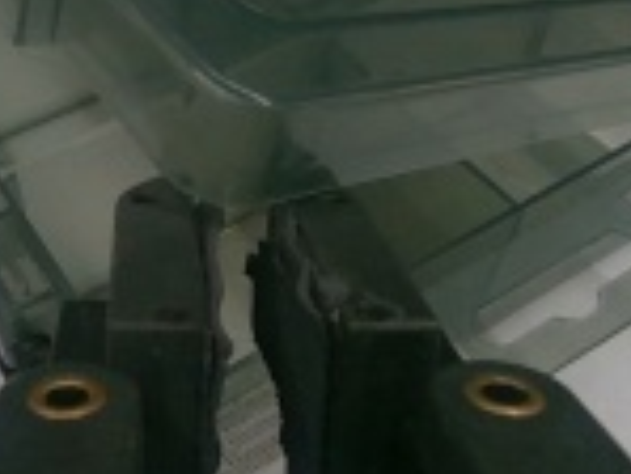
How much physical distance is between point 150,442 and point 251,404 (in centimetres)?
3.8

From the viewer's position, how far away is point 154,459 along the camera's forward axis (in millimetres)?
78

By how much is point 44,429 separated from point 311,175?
0.041 metres

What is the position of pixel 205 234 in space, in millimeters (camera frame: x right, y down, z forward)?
(-12, 0, 94)

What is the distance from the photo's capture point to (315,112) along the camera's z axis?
88 mm

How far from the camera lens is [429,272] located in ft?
0.374

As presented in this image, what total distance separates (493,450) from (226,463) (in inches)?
2.74

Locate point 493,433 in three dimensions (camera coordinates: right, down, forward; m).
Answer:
(0.013, 0.014, 0.072)

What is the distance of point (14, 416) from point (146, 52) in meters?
0.039

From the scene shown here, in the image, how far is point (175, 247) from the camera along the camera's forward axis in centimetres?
9.1

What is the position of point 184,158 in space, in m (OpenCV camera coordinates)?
(-0.014, -0.008, 0.093)

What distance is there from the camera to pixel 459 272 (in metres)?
0.118

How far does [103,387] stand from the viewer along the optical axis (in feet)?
0.231

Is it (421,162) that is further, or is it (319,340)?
(421,162)

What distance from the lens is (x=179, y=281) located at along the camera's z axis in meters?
0.085

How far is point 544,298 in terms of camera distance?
0.135 m

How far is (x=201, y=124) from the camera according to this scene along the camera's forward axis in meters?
0.089

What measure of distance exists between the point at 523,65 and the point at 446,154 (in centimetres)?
1.3
